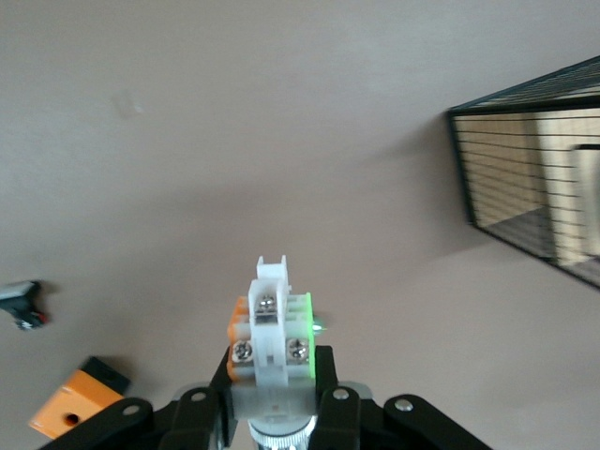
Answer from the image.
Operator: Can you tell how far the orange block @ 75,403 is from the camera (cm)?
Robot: 45.1
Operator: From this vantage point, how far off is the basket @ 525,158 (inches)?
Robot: 13.5
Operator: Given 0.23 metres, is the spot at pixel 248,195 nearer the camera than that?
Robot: no
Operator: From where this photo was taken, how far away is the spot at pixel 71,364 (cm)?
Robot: 50.6
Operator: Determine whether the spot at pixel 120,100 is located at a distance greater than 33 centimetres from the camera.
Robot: yes
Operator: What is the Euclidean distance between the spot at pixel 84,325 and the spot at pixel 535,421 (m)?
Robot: 0.712
